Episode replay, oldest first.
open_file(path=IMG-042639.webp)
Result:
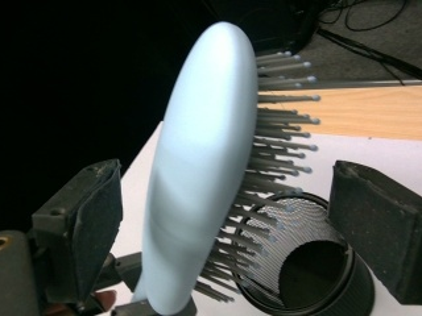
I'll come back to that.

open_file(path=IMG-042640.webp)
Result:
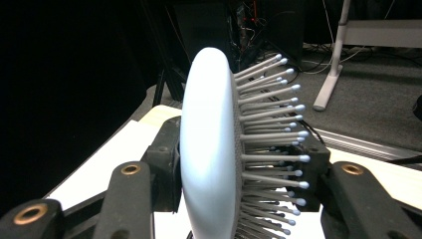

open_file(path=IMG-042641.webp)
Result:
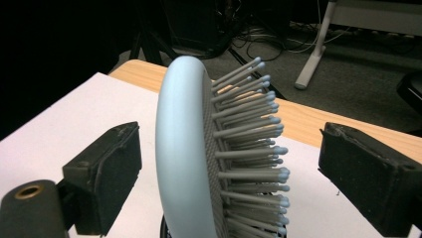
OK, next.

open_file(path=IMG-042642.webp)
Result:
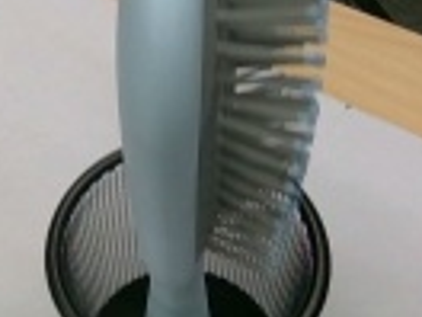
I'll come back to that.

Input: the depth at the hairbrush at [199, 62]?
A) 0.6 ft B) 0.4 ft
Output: B
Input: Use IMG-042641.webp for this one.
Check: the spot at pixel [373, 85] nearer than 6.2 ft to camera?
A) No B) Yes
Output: B
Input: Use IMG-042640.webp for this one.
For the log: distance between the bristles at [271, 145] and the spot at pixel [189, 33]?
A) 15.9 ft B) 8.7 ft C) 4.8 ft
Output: C
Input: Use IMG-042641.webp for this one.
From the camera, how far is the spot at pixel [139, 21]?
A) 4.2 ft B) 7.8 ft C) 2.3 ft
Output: A
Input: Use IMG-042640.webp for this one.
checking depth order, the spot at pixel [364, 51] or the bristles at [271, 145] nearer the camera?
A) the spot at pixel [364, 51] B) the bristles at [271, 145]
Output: B
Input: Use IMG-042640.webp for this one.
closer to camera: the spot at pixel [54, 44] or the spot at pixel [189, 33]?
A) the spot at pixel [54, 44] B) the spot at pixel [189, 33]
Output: A
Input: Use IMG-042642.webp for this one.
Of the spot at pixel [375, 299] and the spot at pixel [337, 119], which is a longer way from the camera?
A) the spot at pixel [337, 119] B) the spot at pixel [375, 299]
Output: A
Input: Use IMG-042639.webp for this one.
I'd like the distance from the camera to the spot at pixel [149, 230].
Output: 0.3 ft.
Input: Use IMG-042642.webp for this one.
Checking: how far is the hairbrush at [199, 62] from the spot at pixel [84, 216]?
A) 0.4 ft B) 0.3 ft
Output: A
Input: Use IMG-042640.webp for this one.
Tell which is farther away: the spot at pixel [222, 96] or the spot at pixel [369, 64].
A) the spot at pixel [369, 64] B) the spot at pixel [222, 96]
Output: A
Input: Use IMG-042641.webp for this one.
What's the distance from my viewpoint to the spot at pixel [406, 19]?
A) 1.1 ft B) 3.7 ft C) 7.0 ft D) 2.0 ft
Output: B
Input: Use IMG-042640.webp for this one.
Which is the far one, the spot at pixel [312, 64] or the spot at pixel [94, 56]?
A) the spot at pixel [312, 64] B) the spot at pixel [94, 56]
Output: A
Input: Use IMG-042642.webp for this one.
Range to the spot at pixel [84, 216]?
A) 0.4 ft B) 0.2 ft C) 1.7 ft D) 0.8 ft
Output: D
